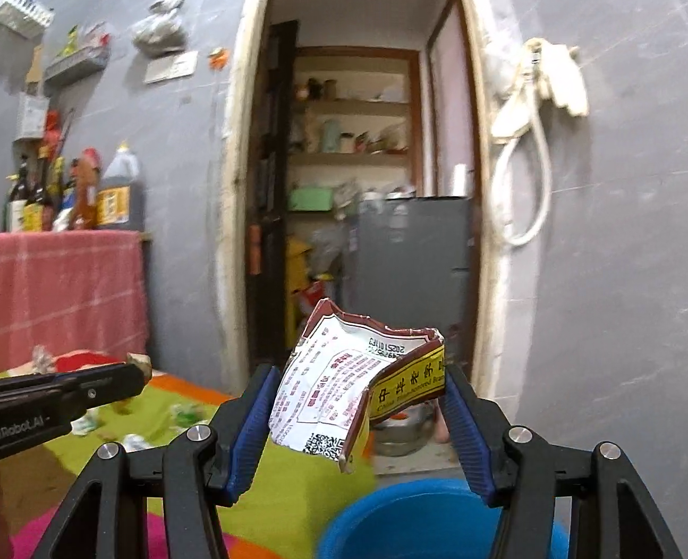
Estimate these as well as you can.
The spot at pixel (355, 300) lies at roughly 121cm from the camera.
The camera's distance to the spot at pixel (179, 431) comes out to 33cm.
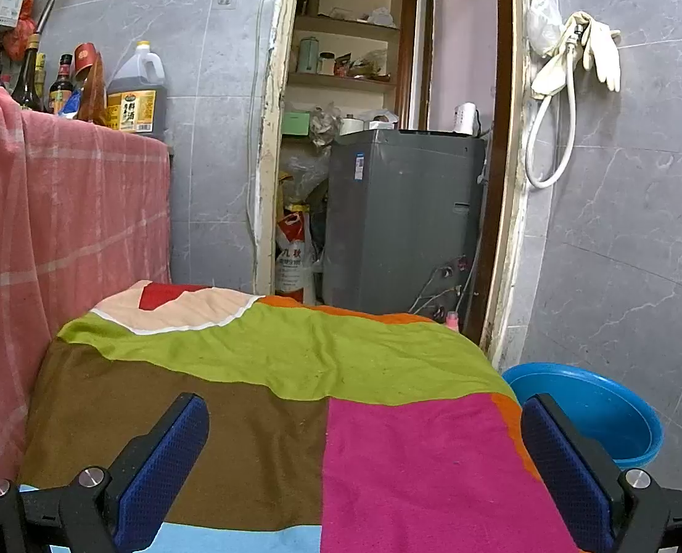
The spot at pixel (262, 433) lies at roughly 26cm from the camera.
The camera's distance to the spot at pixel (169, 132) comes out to 77cm.
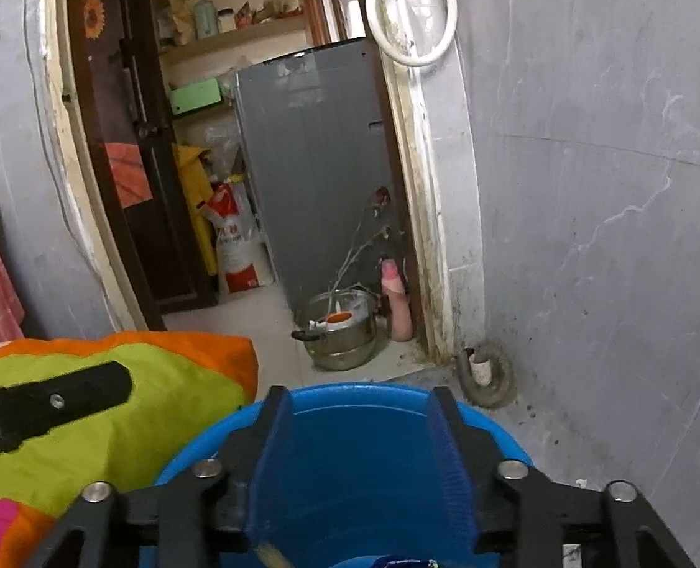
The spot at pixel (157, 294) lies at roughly 151cm from the camera.
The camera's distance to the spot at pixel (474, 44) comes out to 60cm.
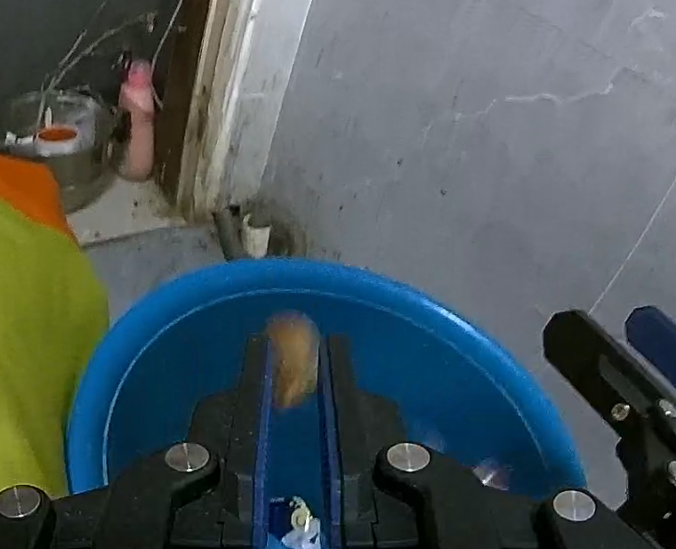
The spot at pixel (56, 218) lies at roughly 29cm from the camera.
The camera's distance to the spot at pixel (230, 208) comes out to 101cm.
